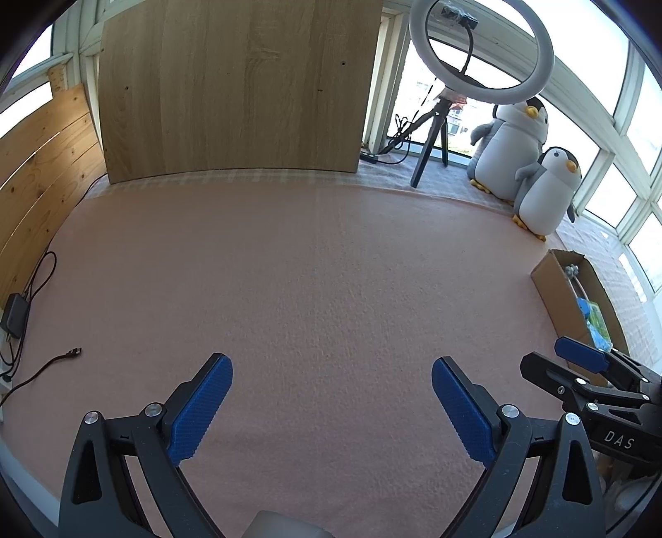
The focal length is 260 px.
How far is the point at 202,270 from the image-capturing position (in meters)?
0.276

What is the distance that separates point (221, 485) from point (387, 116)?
63.3 centimetres

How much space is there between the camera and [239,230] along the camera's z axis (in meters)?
0.322

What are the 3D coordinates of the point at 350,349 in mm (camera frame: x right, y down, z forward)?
(18, 66, 243)

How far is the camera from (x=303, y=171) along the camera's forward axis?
433mm

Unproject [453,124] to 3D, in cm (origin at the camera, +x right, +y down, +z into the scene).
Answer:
(30.8, -40.2, 50.3)

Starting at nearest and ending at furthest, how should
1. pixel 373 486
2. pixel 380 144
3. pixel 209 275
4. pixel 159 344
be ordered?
1. pixel 373 486
2. pixel 159 344
3. pixel 209 275
4. pixel 380 144

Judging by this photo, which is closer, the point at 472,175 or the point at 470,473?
the point at 470,473

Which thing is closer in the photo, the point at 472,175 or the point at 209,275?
the point at 209,275

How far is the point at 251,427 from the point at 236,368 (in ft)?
0.190

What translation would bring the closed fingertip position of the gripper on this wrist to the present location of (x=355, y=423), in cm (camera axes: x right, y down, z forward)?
(2.1, 8.9, 6.9)

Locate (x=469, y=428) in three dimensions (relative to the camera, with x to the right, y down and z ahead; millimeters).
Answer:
(48, 51, 68)

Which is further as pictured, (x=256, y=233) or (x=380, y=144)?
(x=380, y=144)

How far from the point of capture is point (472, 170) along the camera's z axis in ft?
1.658

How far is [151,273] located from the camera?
26.4 centimetres

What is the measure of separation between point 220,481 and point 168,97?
1.832 feet

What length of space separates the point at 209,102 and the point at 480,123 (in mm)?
615

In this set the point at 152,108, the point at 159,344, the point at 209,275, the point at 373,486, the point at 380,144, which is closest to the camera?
the point at 373,486

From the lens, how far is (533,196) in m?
0.380

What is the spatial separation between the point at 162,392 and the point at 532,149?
0.757 metres

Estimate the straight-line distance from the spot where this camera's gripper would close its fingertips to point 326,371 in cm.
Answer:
10.8

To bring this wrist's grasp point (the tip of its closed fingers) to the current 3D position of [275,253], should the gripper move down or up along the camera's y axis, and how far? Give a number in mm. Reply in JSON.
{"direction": "up", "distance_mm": 71}

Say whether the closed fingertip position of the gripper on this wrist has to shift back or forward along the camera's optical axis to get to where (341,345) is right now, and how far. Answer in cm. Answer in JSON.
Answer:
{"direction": "forward", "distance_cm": 11.4}

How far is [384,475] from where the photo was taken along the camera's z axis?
17.1cm

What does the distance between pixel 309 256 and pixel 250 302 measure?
9.2cm

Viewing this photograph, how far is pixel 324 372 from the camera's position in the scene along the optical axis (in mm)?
226

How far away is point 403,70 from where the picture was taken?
1.196ft
